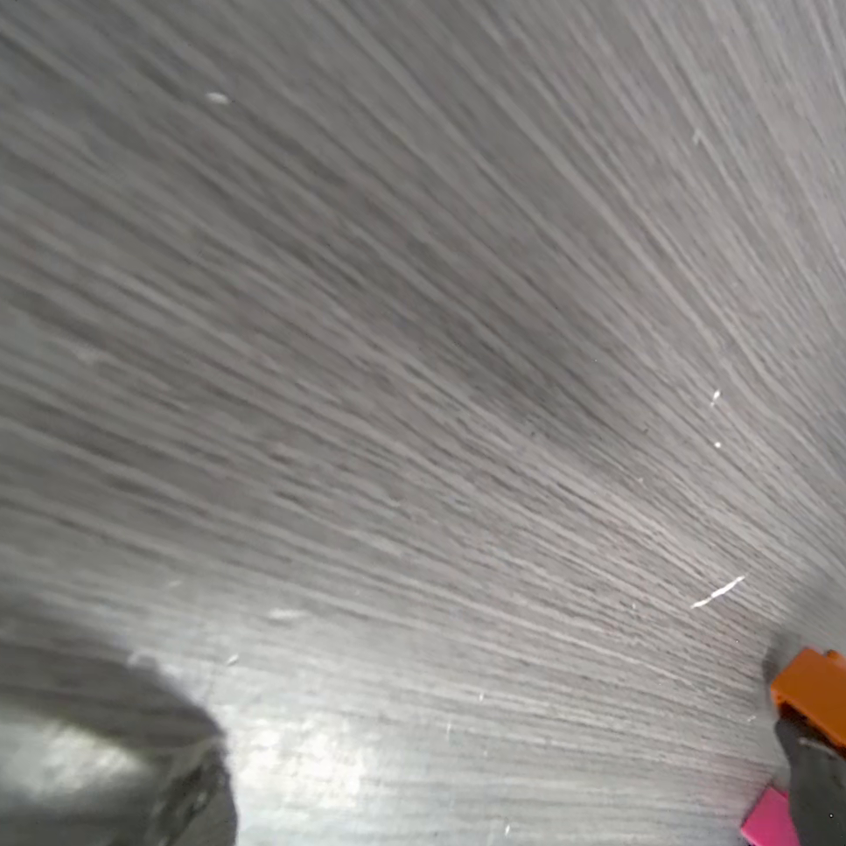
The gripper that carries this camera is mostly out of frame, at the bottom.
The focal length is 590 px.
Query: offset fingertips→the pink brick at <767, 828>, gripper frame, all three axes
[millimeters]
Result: right: 99 mm, then down: 121 mm, then forward: 76 mm
